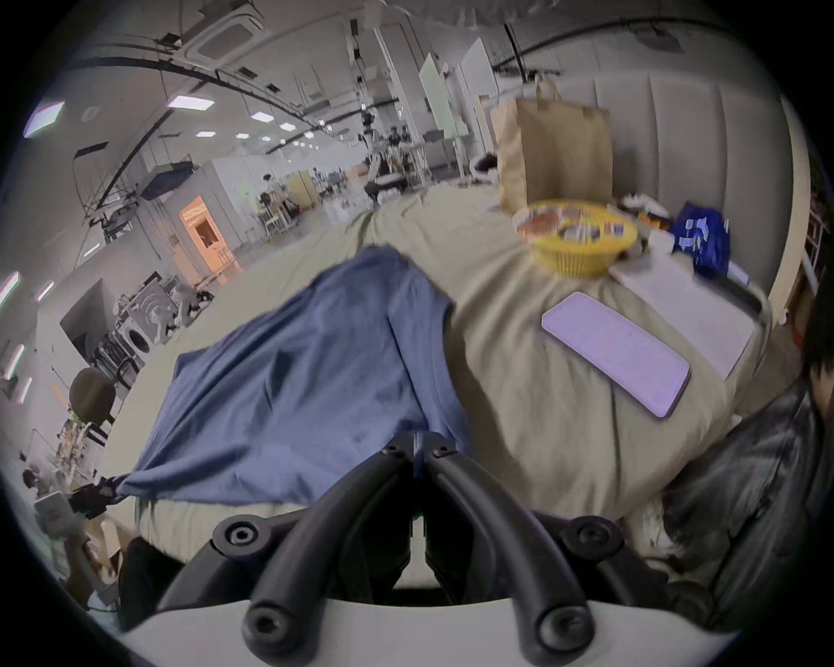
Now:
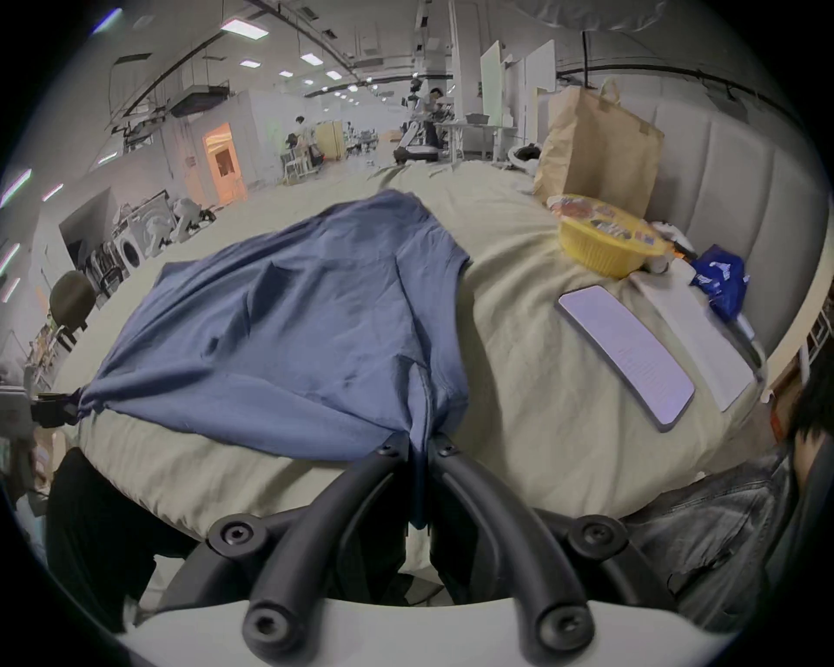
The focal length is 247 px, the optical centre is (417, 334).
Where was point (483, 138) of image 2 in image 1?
[444, 151]
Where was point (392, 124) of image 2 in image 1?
[355, 159]
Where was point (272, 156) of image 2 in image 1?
[250, 218]
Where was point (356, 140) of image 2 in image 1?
[326, 184]
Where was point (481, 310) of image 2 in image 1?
[471, 352]
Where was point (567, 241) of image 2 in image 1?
[540, 256]
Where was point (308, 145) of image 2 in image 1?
[281, 200]
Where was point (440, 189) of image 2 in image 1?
[414, 227]
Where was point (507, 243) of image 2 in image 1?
[485, 273]
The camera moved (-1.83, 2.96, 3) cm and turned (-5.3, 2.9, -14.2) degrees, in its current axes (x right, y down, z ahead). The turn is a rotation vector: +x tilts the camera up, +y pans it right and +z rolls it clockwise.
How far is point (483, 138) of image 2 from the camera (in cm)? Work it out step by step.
Same point in image 1: (444, 151)
Lens distortion: too large to triangulate
Depth by eye ~ 393.7 cm
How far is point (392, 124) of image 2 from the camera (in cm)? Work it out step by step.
Same point in image 1: (355, 159)
Lens distortion: too large to triangulate
Depth by eye ~ 499.3 cm
